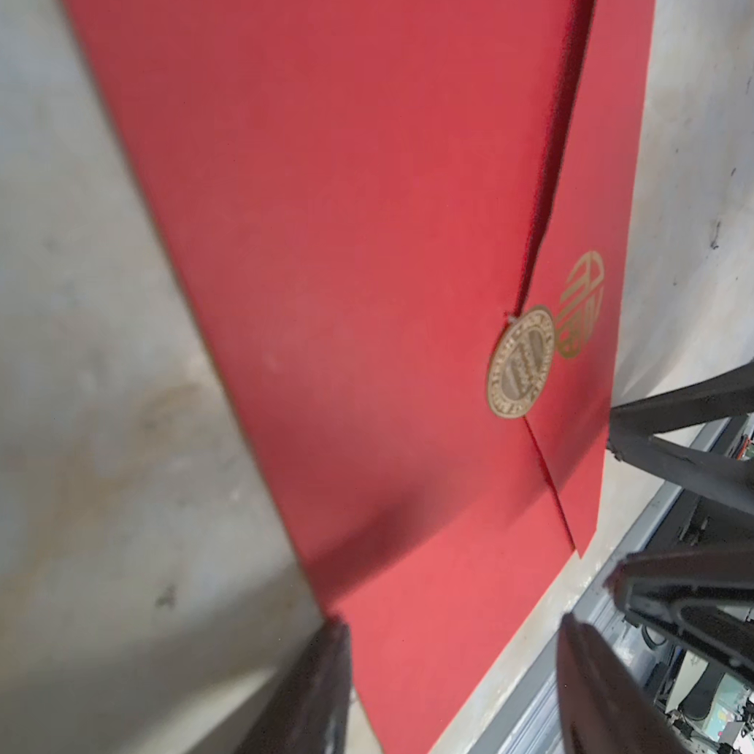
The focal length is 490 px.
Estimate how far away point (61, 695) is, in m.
0.056
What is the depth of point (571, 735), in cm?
8.4
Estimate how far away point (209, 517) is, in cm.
6.3
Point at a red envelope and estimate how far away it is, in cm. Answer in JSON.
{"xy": [368, 70], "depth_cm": 5.8}
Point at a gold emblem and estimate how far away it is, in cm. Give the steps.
Position in the image: (520, 365)
Opposite edges: (503, 417), (539, 307)
Span in the image = √((539 − 503)² + (417 − 307)²) = 116 px
Actual span ≈ 2.5 cm
Depth = focal length × actual span ÷ span in the image = 490 × 2.5 ÷ 116 = 10.6 cm
